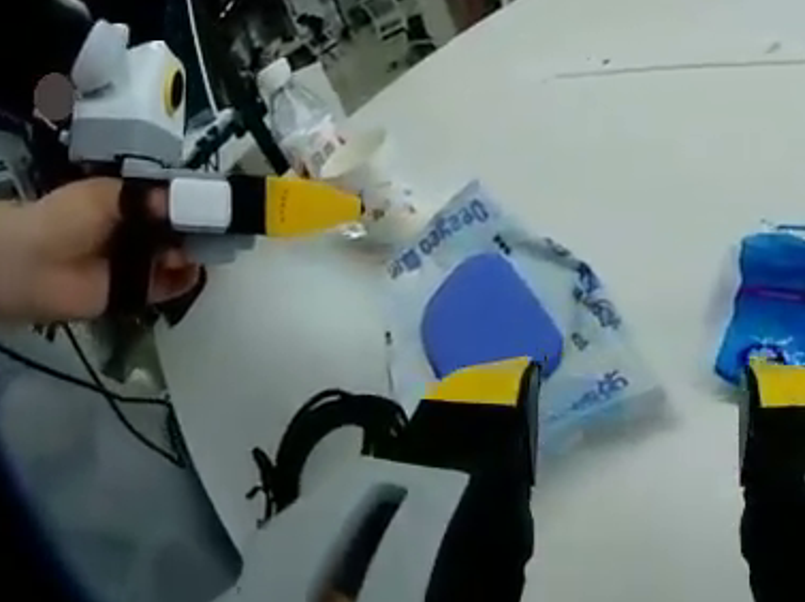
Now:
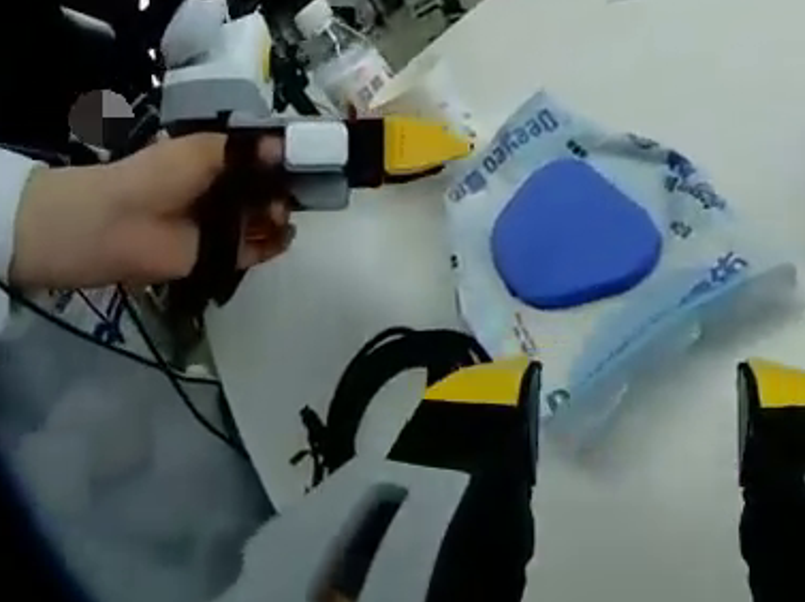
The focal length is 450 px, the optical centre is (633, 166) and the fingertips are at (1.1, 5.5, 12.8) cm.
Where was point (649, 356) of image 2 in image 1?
[539, 453]
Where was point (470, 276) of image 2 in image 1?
[402, 354]
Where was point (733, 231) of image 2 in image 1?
[621, 351]
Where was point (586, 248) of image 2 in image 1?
[499, 346]
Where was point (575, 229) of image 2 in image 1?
[493, 323]
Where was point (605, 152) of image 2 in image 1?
[526, 251]
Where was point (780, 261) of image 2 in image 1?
[655, 385]
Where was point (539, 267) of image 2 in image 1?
[460, 355]
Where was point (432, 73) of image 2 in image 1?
[380, 150]
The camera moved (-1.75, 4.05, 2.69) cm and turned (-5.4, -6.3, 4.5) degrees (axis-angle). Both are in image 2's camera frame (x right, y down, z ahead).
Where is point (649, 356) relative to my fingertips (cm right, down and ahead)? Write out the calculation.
In image 1: (539, 453)
Lens distortion: too large to triangulate
Depth by eye ≈ 14.1 cm
Right of the camera ≈ 0.5 cm
Down from the camera ≈ 6.4 cm
From the fingertips = (right, down, depth) - fingertips = (0.5, 6.4, 14.1) - (1.1, 5.5, 12.8) = (-0.6, 0.9, 1.3) cm
Between the fingers? maybe
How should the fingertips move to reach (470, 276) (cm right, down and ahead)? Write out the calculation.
In image 1: (402, 354)
Lens distortion: too large to triangulate
Depth by eye ≈ 22.0 cm
Right of the camera ≈ -8.5 cm
Down from the camera ≈ 5.8 cm
From the fingertips = (right, down, depth) - fingertips = (-8.5, 5.8, 22.0) - (1.1, 5.5, 12.8) = (-9.6, 0.3, 9.2) cm
Between the fingers? no
